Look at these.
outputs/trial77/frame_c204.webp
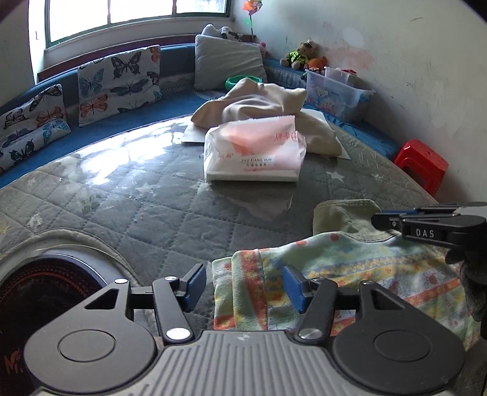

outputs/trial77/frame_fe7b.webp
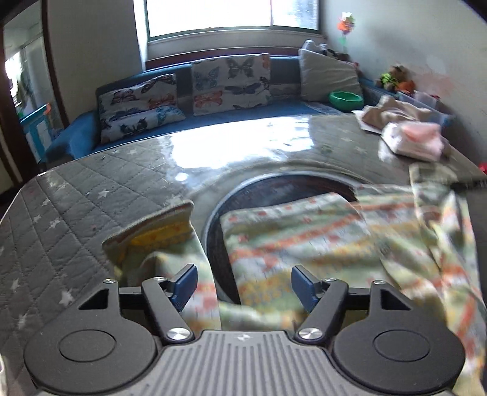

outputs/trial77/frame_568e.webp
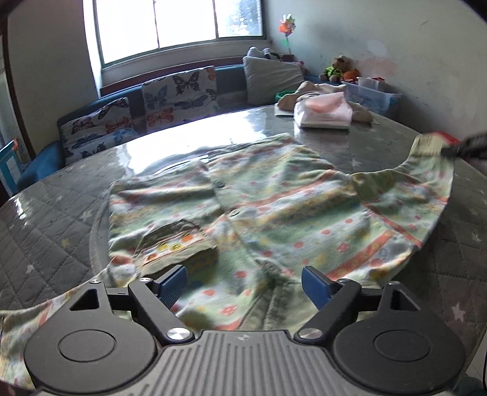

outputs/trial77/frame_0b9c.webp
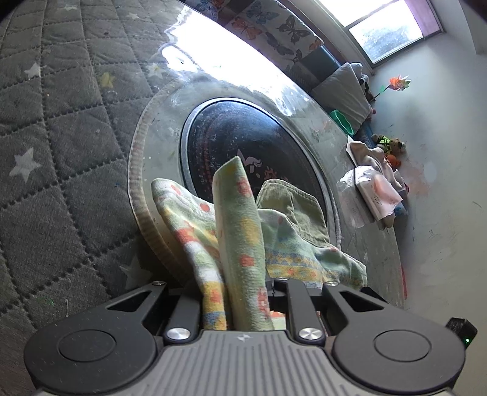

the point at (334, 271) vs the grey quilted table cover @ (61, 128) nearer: the grey quilted table cover @ (61, 128)
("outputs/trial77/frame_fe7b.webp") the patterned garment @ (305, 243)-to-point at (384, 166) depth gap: 0.111 meters
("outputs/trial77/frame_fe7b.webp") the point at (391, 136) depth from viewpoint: 0.371 meters
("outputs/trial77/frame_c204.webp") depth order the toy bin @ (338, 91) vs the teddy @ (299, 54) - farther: the teddy
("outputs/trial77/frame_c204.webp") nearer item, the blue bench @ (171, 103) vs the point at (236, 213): the point at (236, 213)
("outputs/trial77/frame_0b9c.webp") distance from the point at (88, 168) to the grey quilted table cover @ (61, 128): 0.043 meters
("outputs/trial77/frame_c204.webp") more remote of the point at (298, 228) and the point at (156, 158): the point at (156, 158)
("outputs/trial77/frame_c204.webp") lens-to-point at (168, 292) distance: 0.087 meters
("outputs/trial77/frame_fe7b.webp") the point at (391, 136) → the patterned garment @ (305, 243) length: 0.337 meters
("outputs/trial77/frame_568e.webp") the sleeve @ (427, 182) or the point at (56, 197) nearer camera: the sleeve @ (427, 182)
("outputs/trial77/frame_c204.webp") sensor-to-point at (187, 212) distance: 0.243 meters
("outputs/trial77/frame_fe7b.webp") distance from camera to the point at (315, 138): 0.410 meters
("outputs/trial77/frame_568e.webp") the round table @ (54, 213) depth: 0.305 meters
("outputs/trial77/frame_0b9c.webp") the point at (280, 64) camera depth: 1.406 meters
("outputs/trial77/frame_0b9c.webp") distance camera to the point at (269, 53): 1.323 meters
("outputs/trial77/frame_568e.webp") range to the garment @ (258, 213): 0.253 meters
